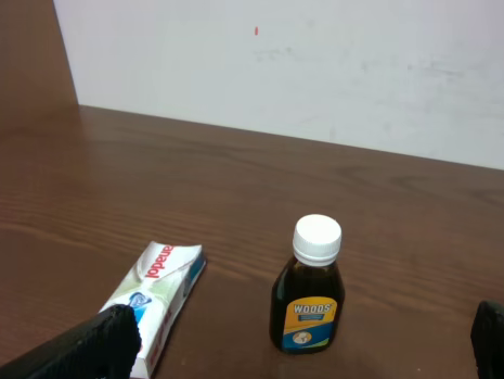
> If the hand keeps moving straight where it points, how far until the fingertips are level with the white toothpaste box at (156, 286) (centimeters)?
14.3
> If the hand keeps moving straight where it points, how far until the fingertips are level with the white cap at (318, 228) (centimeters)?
11.9
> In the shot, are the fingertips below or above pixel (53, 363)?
above
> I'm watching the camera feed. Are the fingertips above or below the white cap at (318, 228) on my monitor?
below
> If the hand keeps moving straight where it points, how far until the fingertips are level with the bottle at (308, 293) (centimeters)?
10.9
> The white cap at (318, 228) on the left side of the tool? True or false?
false
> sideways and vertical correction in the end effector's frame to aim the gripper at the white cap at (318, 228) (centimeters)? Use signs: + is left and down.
-1.3, +4.3
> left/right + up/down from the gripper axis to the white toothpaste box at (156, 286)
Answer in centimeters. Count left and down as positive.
+11.0, +11.0
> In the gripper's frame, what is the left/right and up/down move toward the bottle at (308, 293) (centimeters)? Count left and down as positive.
-0.7, +8.7
